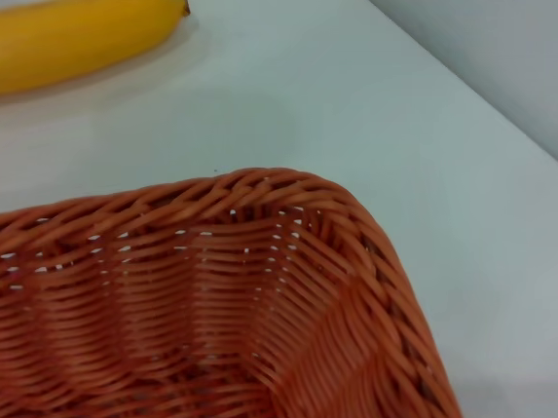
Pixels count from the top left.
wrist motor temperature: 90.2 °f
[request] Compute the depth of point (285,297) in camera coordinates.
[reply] around 8.3 inches
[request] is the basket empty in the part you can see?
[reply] yes, looks empty
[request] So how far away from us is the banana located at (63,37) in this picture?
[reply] around 11.0 inches
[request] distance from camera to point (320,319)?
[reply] around 8.1 inches
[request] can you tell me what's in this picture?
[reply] a reddish-brown woven basket sits on a white surface, with part of a yellow banana-like object behind it at the upper left.
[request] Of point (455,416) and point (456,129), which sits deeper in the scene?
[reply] point (456,129)
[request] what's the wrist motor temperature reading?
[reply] 90.2 °f
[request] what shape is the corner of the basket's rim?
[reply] rounded
